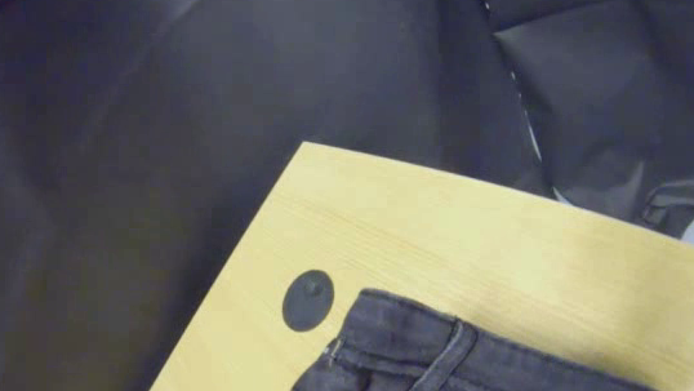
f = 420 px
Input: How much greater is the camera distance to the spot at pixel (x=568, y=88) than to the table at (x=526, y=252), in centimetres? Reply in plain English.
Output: I'd say 46.0 cm.
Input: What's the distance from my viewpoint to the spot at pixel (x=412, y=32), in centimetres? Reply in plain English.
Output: It's 51.0 cm away.
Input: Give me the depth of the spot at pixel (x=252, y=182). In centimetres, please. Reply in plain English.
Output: Roughly 48.1 cm.
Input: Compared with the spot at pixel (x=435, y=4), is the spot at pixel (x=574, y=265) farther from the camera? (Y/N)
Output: N
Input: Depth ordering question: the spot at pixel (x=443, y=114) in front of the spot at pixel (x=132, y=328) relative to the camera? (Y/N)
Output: N
